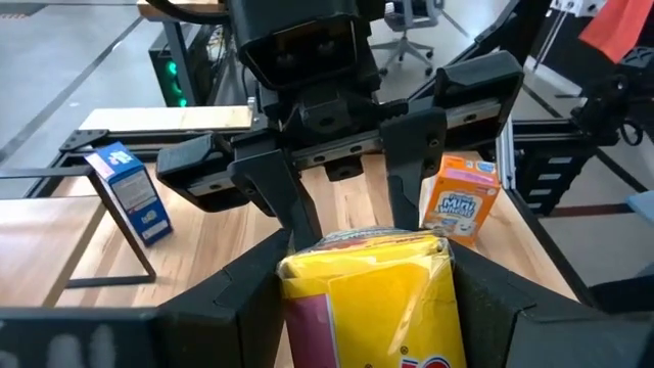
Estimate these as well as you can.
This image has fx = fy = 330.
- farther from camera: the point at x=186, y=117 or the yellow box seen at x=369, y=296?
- The point at x=186, y=117
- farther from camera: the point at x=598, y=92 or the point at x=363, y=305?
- The point at x=598, y=92
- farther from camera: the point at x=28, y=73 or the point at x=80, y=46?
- The point at x=80, y=46
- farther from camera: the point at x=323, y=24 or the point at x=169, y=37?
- The point at x=169, y=37
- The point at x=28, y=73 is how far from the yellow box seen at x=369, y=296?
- Around 3685 millimetres
